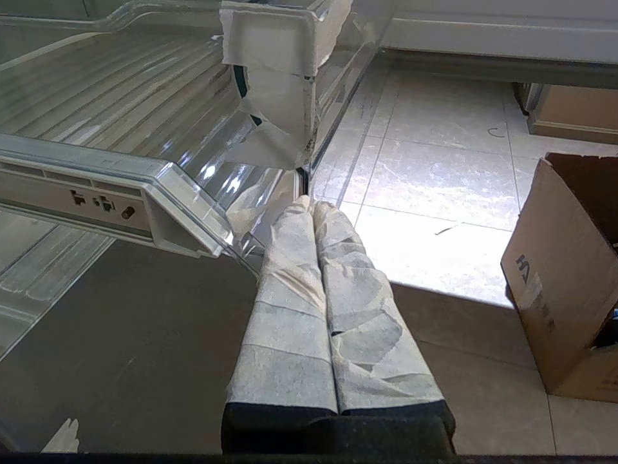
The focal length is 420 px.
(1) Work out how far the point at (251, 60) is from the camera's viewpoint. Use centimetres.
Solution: It's about 14.1 centimetres away.
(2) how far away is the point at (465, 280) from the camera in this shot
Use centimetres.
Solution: It's roughly 125.5 centimetres from the lens.
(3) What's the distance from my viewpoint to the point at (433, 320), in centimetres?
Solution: 114.9 centimetres, roughly.
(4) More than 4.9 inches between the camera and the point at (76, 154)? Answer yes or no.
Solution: Yes
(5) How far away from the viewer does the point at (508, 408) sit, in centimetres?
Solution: 96.4 centimetres or so.
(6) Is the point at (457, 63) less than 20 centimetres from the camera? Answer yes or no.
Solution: No
